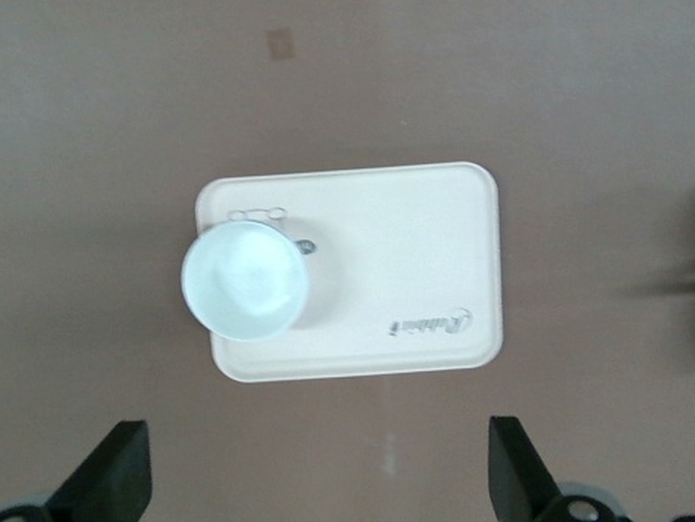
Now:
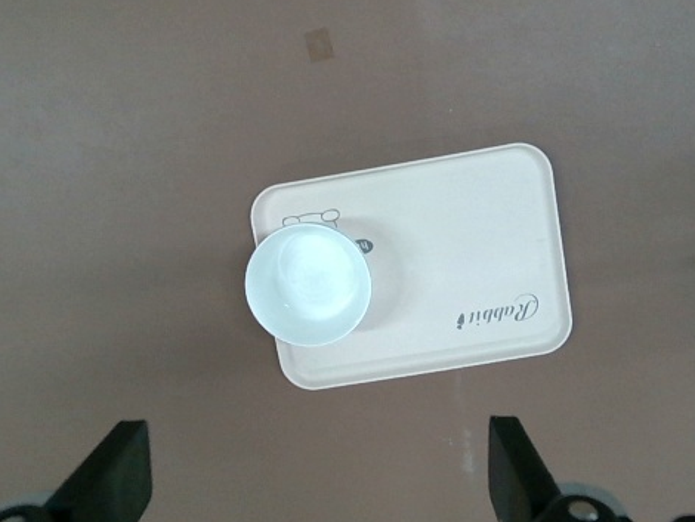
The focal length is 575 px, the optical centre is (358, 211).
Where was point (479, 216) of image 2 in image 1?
[422, 229]
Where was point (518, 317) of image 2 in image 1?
[450, 329]
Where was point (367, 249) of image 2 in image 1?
[309, 250]
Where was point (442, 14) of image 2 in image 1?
[405, 27]
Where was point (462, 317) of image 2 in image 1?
[396, 324]
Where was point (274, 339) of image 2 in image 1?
[208, 330]
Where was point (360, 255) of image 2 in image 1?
[300, 256]
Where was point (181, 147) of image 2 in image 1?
[133, 130]
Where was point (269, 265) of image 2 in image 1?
[209, 258]
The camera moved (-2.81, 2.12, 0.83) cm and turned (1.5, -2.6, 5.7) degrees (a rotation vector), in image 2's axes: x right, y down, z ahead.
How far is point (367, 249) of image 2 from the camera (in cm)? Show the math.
Same point in image 1: (309, 250)
Lens distortion: small
With the camera's turn undone = (309, 250) rotated by (-1.5, 2.6, -5.7) degrees = (340, 268)
Parallax in x = 340 - 367 = -27 px
Pixels from centre = 340 - 358 = -18 px
Depth = (focal length * move right - pixels from centre * move ahead) / parallax = (575 * (-2.81) - (-18) * 0.83) / (-27) = (-1615.75 - (-14.94)) / (-27) = -1600.81 / (-27) = 59.3 cm
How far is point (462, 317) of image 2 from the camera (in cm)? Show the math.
Same point in image 1: (396, 324)
Lens distortion: small
With the camera's turn undone = (396, 324) rotated by (-1.5, 2.6, -5.7) degrees = (434, 335)
Parallax in x = 434 - 462 = -28 px
Pixels from centre = 434 - 358 = 76 px
Depth = (focal length * move right - pixels from centre * move ahead) / parallax = (575 * (-2.81) - 76 * 0.83) / (-28) = (-1615.75 - 63.08) / (-28) = -1678.83 / (-28) = 60.0 cm
